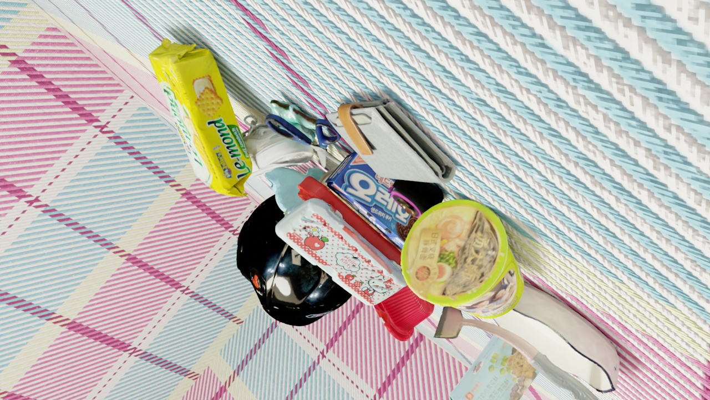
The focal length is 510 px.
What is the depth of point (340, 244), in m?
0.649
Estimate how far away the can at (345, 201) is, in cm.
79.9
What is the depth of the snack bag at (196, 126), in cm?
79.1
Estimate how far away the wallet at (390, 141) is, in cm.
50.3
